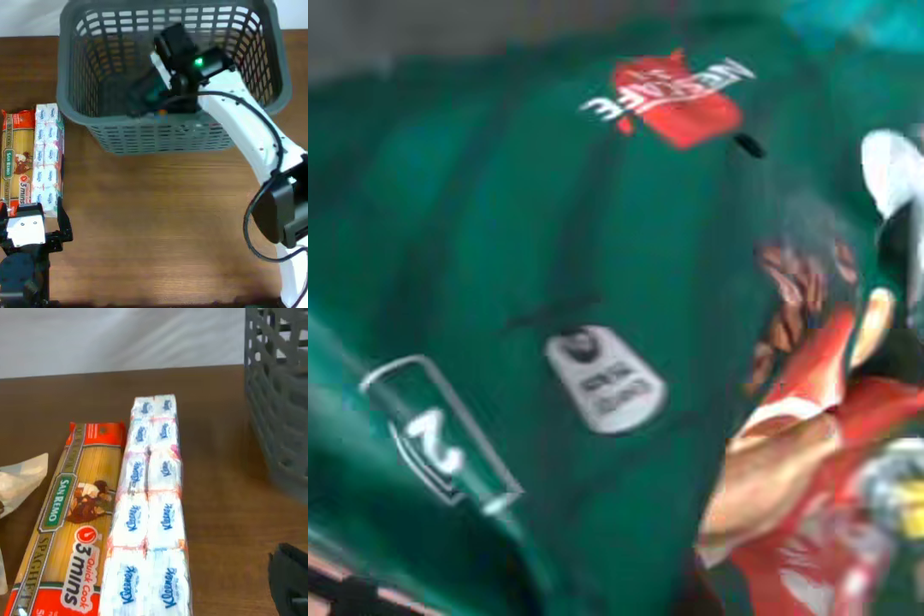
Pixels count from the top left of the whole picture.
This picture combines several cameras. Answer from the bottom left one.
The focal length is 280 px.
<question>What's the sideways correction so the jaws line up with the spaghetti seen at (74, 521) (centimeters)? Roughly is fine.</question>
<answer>left by 6 cm</answer>
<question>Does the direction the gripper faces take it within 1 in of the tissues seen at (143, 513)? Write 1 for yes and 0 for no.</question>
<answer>0</answer>
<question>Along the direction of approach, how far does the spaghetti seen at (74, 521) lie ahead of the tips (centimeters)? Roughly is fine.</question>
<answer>14 cm</answer>
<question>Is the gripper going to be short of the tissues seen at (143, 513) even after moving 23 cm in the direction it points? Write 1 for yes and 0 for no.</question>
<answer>0</answer>
